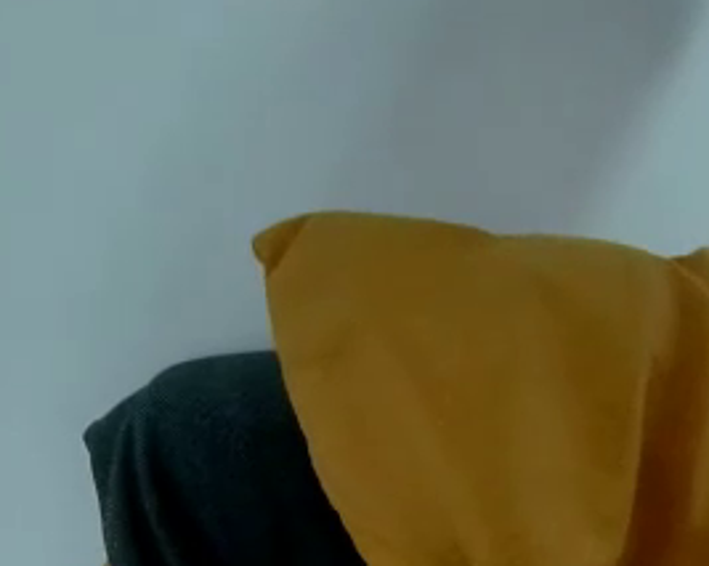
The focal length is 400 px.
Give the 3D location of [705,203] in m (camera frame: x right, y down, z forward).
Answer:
(0.265, -0.087, 0.249)

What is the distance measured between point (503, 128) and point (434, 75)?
53mm

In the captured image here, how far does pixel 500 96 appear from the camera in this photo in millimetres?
250

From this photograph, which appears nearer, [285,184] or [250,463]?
[250,463]

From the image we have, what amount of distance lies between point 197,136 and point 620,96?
269mm

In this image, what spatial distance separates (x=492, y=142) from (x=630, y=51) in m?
0.13

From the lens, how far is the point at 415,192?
259mm

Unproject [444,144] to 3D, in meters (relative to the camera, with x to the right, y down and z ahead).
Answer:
(0.051, -0.087, 0.255)

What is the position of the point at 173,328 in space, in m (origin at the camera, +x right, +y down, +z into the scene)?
(-0.115, 0.024, 0.272)

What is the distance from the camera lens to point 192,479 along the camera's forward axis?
0.22 metres

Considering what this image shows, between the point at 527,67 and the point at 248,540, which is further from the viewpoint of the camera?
the point at 527,67

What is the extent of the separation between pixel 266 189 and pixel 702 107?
0.32 metres

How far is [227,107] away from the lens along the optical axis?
0.26 m

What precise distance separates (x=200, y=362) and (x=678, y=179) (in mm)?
362

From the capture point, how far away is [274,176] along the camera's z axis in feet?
0.85

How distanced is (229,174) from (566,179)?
0.21m

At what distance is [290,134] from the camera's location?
25.7 cm

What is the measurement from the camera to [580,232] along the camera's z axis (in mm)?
258

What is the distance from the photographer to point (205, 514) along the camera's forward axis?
0.21 metres

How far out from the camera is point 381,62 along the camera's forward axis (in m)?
0.25
